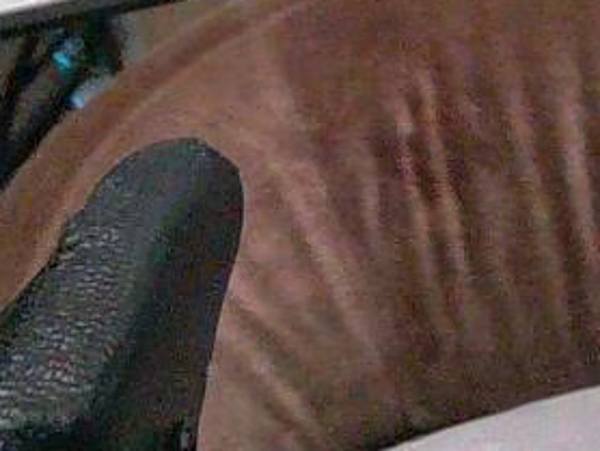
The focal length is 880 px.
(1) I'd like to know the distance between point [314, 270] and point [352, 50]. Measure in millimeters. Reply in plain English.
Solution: The actual distance between point [314, 270] and point [352, 50] is close to 164mm.
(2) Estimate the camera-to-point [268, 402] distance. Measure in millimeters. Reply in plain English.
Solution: The estimated depth of point [268, 402] from the camera is 652mm.
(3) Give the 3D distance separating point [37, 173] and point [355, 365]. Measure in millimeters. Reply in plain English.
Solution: Measured point to point, point [37, 173] and point [355, 365] are 269mm apart.
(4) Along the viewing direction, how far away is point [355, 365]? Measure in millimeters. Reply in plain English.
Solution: In this image, the depth of point [355, 365] is roughly 675mm.
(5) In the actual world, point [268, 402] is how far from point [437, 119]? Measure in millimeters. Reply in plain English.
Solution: In the real scene, point [268, 402] and point [437, 119] are separated by 236mm, point to point.
